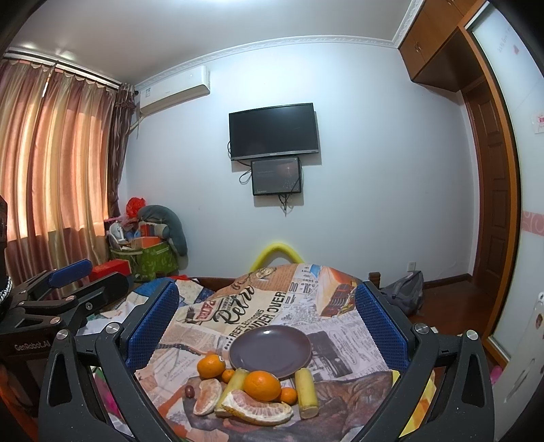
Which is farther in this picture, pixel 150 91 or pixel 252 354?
pixel 150 91

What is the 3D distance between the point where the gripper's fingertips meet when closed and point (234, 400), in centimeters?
29.2

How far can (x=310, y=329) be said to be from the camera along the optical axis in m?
0.523

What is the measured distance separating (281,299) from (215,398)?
0.499 metres

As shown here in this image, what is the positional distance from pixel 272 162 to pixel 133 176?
1573 millimetres

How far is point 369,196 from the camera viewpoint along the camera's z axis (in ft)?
5.192

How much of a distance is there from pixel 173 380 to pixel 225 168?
1.682 meters

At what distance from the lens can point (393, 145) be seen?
147.3cm

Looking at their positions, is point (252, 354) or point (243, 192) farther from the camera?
point (243, 192)

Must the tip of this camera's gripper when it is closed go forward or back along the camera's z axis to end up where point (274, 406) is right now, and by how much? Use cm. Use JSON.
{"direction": "forward", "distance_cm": 13.0}

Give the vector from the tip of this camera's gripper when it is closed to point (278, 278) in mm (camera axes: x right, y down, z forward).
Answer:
(55, 187, 750)

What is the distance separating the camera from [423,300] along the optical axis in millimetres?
1407

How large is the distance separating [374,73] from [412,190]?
1146mm

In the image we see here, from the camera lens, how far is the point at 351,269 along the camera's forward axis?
1.697m

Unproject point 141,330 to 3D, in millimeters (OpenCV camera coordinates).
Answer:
(-53, 45, 70)

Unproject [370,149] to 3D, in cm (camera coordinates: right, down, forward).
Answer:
(87.7, -63.7, 152.2)

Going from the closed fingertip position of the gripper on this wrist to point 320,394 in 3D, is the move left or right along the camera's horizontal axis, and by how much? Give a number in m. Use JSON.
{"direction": "right", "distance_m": 0.101}

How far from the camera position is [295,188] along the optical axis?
1611mm

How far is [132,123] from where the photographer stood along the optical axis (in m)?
1.896

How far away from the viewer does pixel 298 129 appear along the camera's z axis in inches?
60.90

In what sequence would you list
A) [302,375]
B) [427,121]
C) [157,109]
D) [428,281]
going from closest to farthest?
[302,375], [427,121], [428,281], [157,109]

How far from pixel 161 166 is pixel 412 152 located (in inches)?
93.92

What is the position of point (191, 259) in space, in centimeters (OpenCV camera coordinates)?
(-72.6, 33.0, 195.4)

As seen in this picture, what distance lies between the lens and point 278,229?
1.764 m

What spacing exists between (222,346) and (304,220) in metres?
1.364

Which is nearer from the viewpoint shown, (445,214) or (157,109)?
(445,214)

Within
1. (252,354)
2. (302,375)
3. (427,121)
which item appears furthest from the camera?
(427,121)
